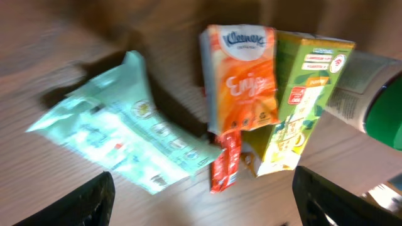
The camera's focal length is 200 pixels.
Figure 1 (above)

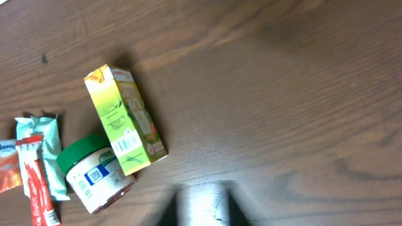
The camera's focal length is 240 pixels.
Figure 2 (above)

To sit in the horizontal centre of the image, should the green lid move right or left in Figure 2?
Right
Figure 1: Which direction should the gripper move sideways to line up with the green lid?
Right
